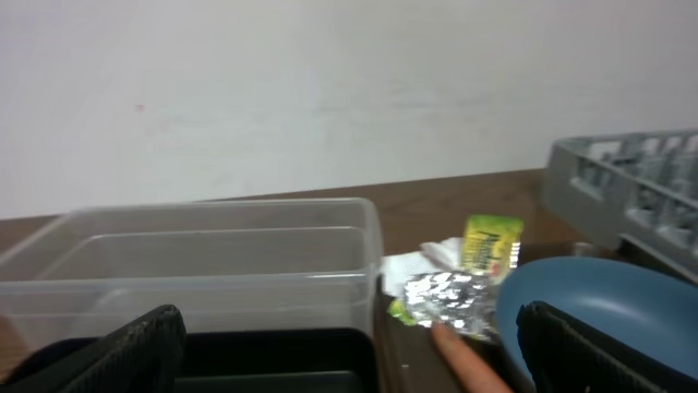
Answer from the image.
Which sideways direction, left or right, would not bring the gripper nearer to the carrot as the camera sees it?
left
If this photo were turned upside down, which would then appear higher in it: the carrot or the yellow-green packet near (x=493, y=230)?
the carrot
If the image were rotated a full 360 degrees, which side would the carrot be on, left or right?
right
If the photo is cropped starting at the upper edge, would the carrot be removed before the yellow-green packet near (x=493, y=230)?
no
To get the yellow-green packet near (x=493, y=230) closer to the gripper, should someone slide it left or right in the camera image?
left
